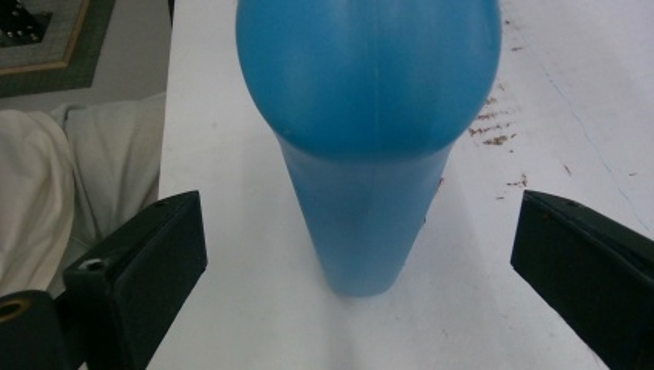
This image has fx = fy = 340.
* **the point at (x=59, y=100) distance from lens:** 113.5 centimetres
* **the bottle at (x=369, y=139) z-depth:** 5.6 centimetres
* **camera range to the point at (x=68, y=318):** 5.8 centimetres
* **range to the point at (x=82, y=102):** 112.6 centimetres
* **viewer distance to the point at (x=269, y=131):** 25.2 centimetres
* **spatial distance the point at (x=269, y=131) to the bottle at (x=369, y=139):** 20.5 centimetres
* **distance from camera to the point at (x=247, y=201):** 22.8 centimetres
